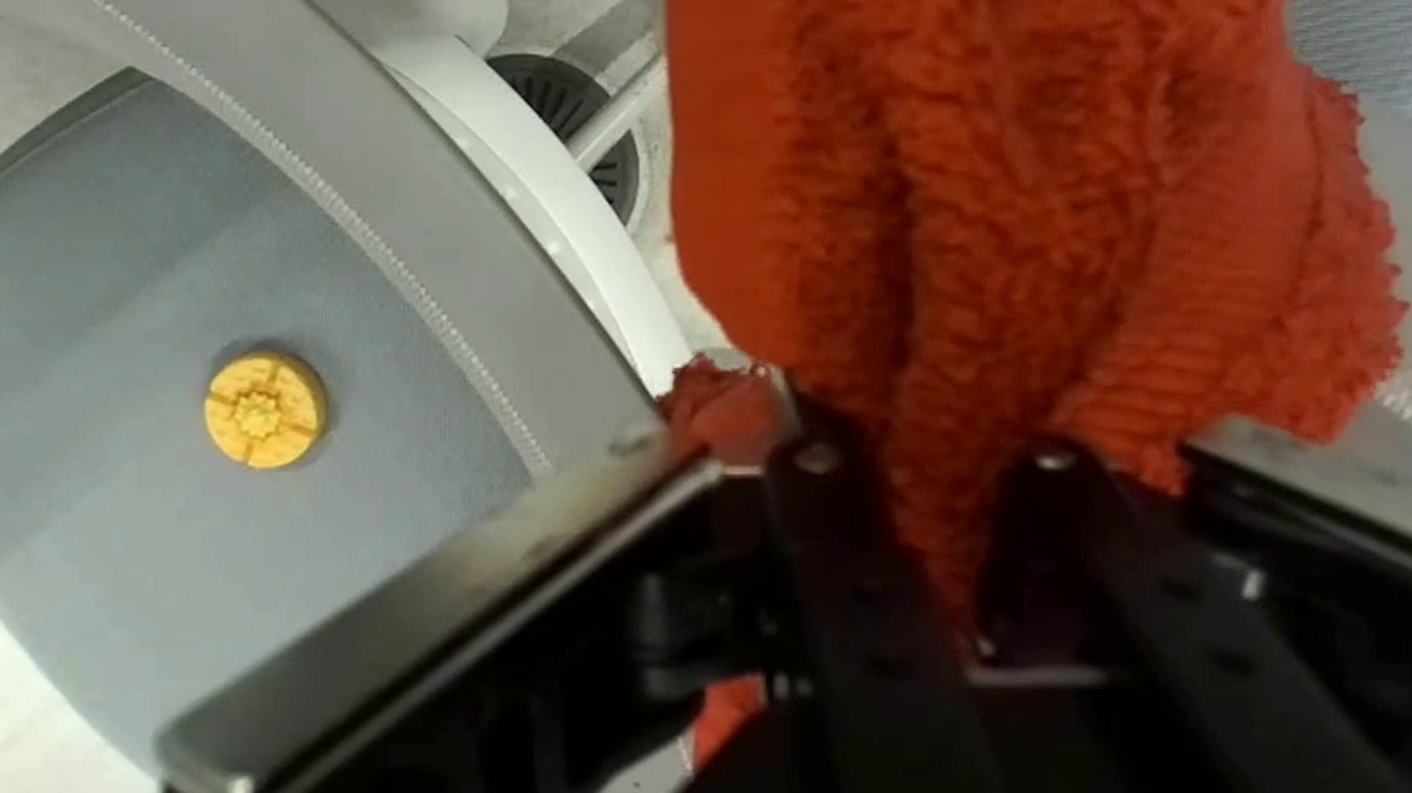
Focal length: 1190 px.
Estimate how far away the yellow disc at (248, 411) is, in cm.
73.2
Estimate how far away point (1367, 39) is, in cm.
53.1
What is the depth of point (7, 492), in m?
0.787
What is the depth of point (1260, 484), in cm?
12.4
